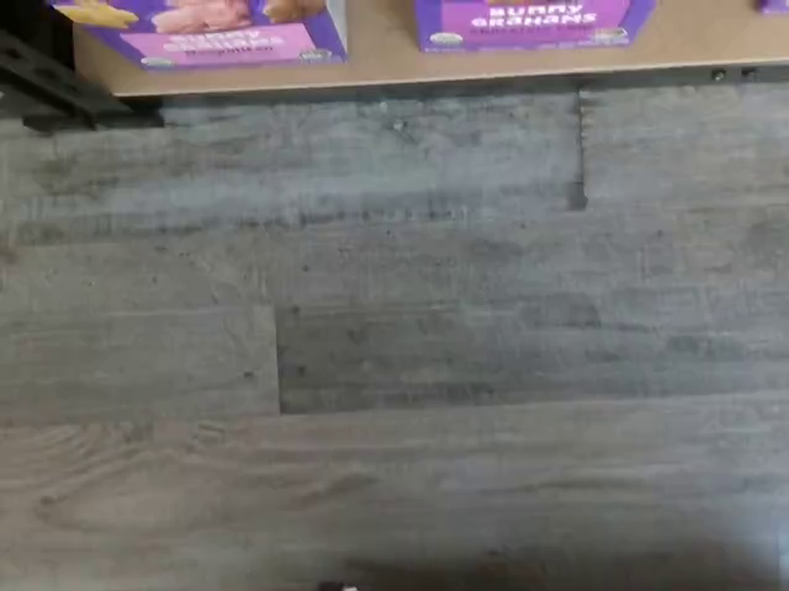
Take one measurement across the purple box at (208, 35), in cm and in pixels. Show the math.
Actual span: about 14.5 cm
Endpoints: (94, 35), (345, 35)
Span in the image = 345 - 94 = 251 px
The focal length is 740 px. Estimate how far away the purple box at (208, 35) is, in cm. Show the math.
Distance = focal length * actual span / span in the image = 740 * 14.5 / 251 = 42.7 cm
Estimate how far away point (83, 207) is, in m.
0.59
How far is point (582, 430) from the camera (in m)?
0.56
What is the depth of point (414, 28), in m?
0.50
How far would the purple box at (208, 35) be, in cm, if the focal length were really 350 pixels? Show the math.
Distance = focal length * actual span / span in the image = 350 * 14.5 / 251 = 20.2 cm
